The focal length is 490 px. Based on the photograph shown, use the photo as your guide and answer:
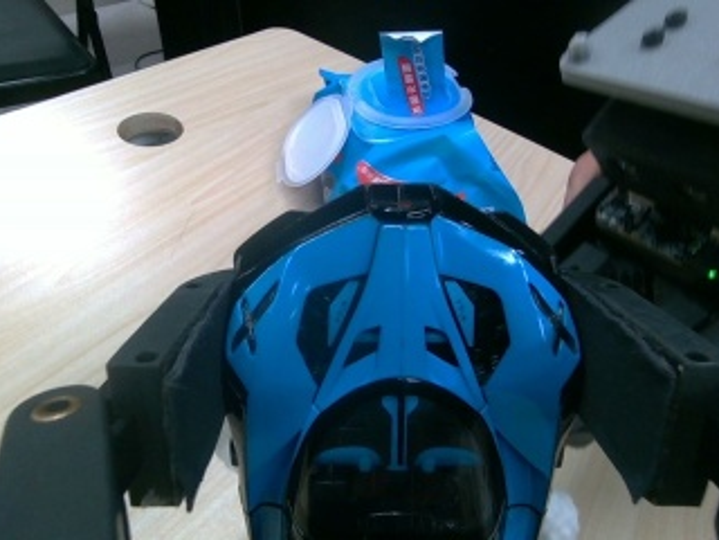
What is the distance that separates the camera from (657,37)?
0.110 m

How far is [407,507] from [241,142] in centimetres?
36.2

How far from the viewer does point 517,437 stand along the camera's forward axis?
79 millimetres

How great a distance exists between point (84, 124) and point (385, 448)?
0.397 m

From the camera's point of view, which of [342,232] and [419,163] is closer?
[342,232]

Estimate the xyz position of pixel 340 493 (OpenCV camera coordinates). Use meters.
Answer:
(-0.003, 0.035, 0.075)

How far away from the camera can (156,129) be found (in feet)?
1.276

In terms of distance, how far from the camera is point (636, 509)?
0.788ft

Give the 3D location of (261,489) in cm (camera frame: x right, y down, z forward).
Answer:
(-1.6, 3.6, 7.9)

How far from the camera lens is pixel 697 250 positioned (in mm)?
132

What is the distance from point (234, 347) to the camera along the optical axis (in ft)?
0.268

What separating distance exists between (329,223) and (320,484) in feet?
0.137

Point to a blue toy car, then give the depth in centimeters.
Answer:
[401, 372], 7.5 centimeters

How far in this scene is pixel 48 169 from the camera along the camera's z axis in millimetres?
334

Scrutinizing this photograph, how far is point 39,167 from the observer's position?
334mm

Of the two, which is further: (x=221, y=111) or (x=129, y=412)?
(x=221, y=111)

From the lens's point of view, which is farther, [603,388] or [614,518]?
[614,518]

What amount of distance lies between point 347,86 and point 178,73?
0.196 metres
